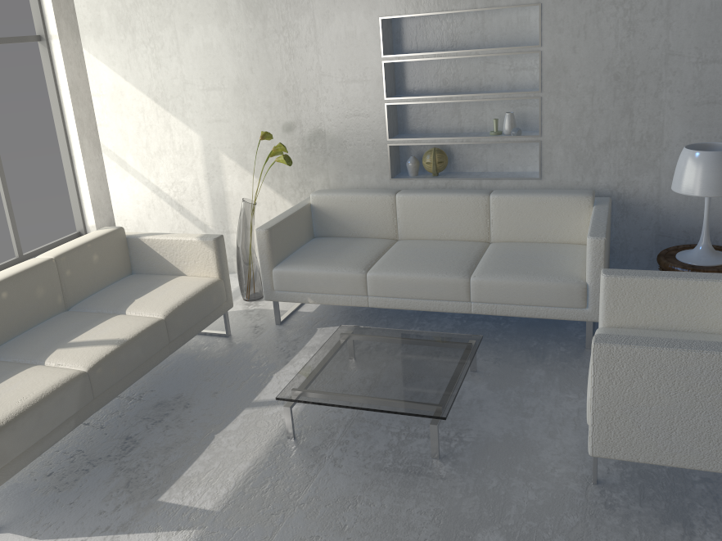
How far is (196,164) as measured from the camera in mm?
5059

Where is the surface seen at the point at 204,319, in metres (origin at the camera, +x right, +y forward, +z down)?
(-0.84, 3.89, 0.26)

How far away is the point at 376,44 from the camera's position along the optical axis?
4.35 metres

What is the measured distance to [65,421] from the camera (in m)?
2.94

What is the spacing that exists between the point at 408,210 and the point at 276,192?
1.03 meters

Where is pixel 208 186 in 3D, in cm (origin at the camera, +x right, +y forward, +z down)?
(-108, 508, -59)

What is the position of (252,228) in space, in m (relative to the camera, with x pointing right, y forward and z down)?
(-0.68, 4.55, -0.26)

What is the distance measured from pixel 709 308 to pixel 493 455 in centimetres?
103

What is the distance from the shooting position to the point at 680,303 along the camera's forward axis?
2.92 meters

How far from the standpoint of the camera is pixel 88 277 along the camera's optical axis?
3.88m

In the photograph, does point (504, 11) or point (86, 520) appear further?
point (504, 11)

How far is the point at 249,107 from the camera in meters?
4.77

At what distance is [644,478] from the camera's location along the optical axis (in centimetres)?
267

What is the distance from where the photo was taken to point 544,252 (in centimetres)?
398

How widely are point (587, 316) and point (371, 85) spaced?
6.28 ft

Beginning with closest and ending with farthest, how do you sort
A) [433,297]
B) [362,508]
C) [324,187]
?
[362,508], [433,297], [324,187]

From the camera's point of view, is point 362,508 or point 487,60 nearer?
point 362,508

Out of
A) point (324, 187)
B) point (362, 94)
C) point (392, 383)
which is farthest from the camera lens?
point (324, 187)

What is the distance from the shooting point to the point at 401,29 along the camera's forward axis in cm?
448

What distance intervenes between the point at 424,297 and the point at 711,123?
1.79 meters

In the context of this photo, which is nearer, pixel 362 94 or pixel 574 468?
pixel 574 468

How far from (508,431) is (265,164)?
2.62 metres

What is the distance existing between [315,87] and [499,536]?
3.05 metres
